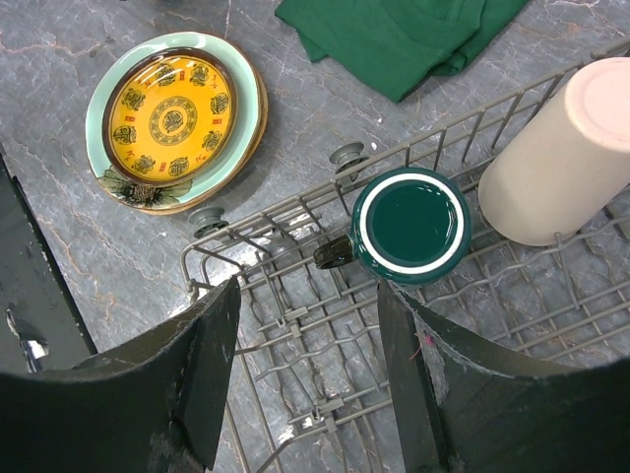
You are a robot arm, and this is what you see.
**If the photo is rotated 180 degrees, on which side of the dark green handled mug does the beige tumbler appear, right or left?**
Left

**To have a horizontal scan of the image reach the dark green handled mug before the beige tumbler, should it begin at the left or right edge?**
Left

